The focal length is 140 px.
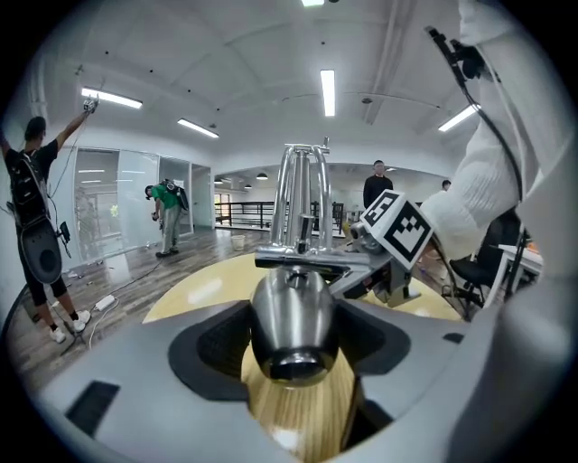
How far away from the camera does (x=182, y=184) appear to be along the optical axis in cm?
345.8

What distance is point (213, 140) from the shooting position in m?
4.13

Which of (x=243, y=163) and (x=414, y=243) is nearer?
(x=414, y=243)

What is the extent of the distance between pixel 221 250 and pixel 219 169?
138.59 inches

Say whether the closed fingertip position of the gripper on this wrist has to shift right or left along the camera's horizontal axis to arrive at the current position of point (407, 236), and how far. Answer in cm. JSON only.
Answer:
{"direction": "right", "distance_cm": 12.5}

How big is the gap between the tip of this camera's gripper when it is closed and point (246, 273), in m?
0.28

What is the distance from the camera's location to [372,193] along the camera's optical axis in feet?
6.94

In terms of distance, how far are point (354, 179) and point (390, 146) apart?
2716 mm

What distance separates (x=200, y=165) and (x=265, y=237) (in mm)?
3448

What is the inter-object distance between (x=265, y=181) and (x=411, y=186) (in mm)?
6639

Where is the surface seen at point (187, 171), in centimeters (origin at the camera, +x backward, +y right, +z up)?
(-352.2, -329.1, 195.2)

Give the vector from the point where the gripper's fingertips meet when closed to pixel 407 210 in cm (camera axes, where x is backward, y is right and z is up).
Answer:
(-1.6, 12.5, 7.9)

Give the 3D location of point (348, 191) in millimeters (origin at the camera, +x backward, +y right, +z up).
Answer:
(-5869, 2644, 1903)

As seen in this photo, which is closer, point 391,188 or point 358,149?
point 391,188

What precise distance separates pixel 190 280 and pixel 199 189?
543.4 cm

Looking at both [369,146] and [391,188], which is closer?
[391,188]

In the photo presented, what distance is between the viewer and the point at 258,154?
3.95 metres

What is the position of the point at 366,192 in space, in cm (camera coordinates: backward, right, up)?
(-219.4, 134.1, 71.9)

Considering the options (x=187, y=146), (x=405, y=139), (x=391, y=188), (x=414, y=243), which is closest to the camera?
(x=414, y=243)

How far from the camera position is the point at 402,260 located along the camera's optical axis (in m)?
0.13

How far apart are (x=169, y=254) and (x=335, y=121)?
17.362ft

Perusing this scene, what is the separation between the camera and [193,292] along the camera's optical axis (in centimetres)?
24.4

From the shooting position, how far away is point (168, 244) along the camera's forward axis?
7.060 feet

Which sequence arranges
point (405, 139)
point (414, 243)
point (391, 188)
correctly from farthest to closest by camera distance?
point (405, 139) > point (391, 188) > point (414, 243)

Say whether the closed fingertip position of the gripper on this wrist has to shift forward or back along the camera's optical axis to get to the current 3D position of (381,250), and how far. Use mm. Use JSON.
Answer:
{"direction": "forward", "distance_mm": 35}

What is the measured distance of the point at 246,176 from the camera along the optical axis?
17.663ft

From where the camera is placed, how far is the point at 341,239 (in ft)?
12.36
